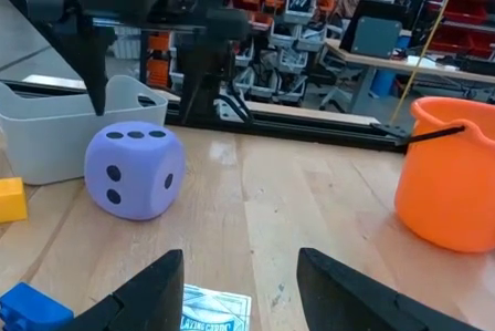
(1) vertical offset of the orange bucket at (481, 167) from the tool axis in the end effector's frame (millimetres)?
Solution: down by 29
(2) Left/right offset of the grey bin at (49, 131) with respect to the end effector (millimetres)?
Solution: left by 173
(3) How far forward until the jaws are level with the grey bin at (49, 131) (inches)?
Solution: 10.8
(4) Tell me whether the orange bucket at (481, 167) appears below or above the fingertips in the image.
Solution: above
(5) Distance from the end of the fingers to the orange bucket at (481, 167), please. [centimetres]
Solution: 32.7
